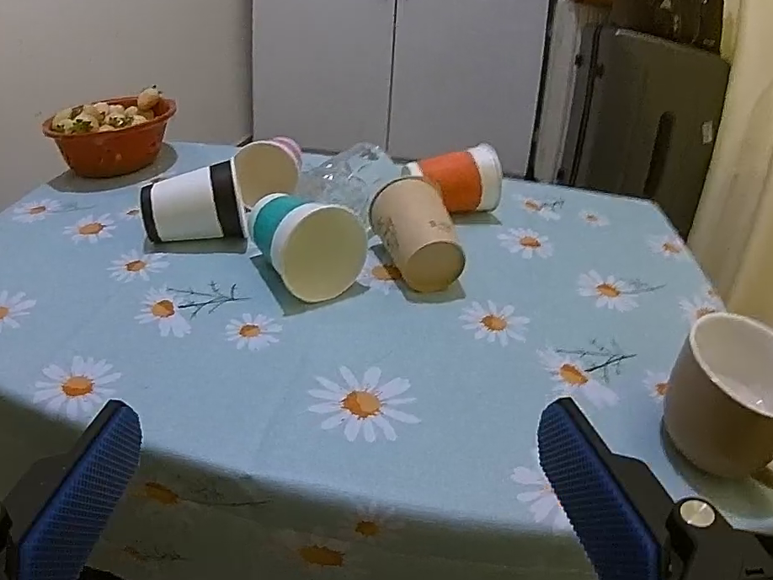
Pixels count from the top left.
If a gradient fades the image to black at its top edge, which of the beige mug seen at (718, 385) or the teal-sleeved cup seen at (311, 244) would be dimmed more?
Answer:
the teal-sleeved cup
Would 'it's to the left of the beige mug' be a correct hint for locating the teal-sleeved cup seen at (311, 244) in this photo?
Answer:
yes
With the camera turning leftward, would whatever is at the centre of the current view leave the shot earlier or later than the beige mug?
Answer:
later
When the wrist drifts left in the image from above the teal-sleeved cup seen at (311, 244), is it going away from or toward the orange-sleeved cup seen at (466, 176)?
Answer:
away from
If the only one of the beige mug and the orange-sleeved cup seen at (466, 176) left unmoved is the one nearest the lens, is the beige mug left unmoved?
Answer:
yes
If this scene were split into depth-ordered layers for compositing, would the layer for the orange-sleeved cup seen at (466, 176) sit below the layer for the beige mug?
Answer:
yes
